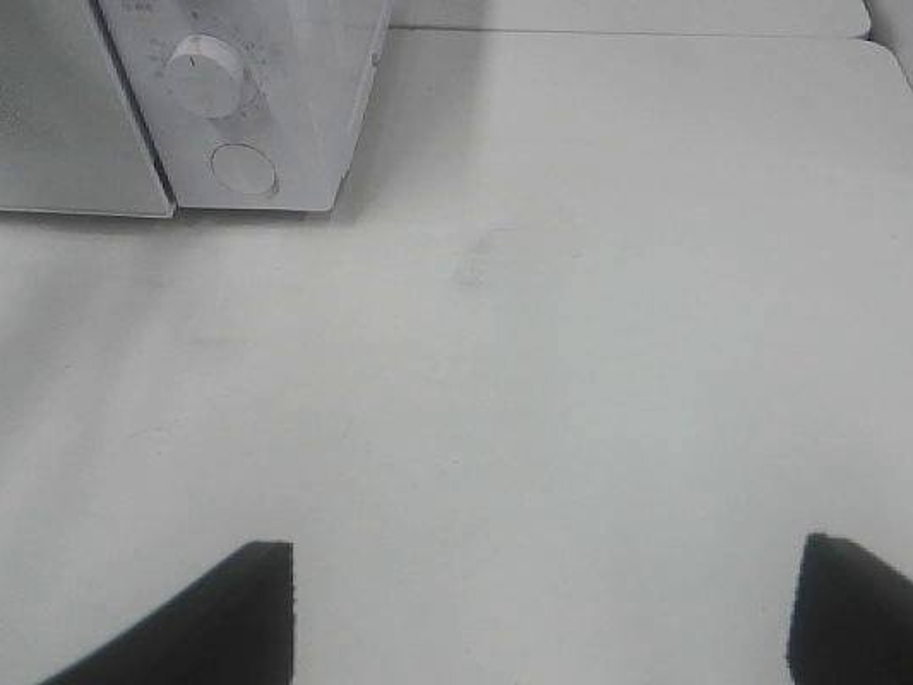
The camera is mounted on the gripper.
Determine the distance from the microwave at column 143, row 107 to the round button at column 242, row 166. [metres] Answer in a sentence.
From the microwave at column 143, row 107 to the round button at column 242, row 166 it is 0.057 m.
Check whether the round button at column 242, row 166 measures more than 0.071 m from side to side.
no
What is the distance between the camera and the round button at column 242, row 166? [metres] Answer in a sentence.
The distance from the camera to the round button at column 242, row 166 comes out to 0.489 m.
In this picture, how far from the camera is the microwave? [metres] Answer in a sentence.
The image puts the microwave at a depth of 0.461 m.
